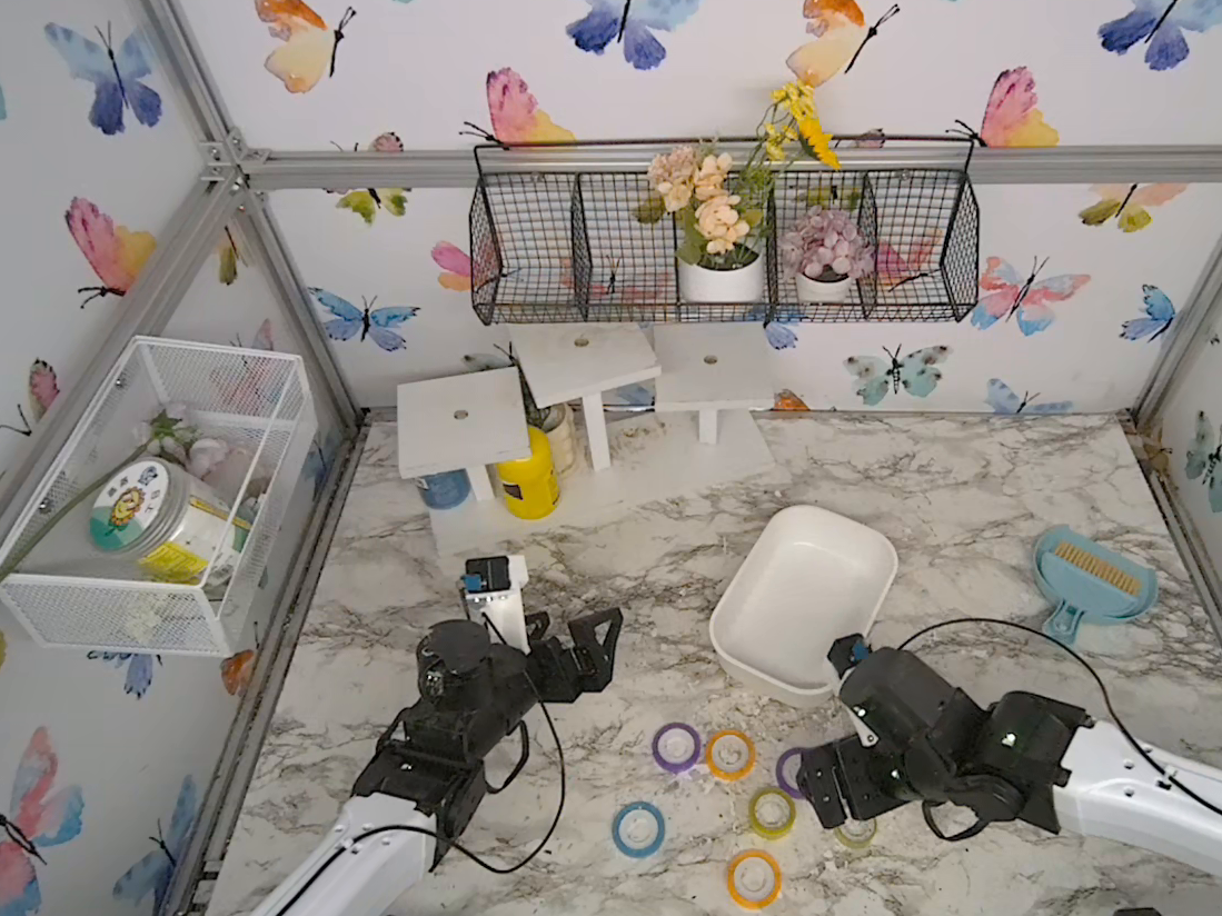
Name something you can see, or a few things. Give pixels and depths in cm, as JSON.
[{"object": "blue cup", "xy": [449, 489], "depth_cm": 107.7}, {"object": "blue tape roll", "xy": [618, 840], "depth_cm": 85.0}, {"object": "round tin in box", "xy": [146, 505], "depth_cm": 64.3}, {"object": "yellow bottle", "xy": [528, 488], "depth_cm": 104.0}, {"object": "white pot purple flowers", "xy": [827, 249], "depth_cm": 88.9}, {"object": "white pot peach flowers", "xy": [715, 203], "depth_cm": 82.0}]
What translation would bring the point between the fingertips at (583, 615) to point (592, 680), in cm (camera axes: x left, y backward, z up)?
-2.1, 8.7, -4.7
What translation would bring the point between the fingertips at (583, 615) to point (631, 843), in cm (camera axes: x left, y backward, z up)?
-4.8, -0.7, -23.3
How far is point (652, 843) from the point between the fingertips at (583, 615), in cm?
24.2
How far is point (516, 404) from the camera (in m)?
1.030
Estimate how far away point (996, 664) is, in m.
0.985
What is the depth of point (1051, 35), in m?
0.878
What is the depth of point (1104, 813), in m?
0.523
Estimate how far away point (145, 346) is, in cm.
75.7
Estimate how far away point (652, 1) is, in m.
0.850
